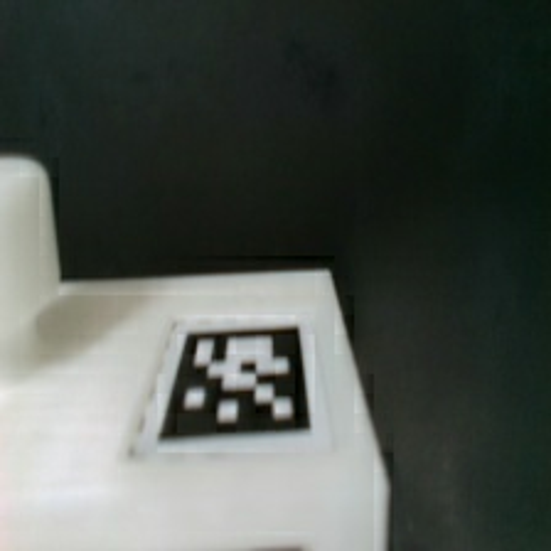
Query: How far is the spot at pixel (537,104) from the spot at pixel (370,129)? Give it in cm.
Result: about 4.0 cm
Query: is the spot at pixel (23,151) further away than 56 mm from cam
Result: yes
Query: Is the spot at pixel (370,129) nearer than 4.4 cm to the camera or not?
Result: no
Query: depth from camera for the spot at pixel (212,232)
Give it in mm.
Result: about 99 mm
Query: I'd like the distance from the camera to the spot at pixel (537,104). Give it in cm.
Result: about 9.3 cm
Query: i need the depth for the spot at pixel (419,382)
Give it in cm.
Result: about 10.5 cm
